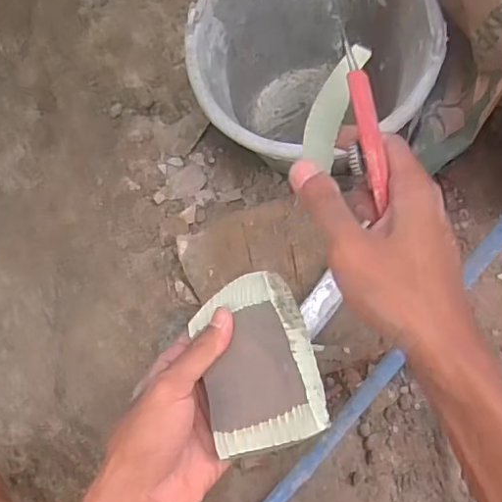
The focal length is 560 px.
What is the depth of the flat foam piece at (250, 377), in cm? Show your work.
Edges: (239, 276), (279, 448)
Physical size ≈ 11.4 cm
Apparent size = √((279 - 239)² + (448 - 276)²) = 177 px
Distance = focal length · physical size / apparent size = 560 · 11.4 / 177 = 36.1 cm
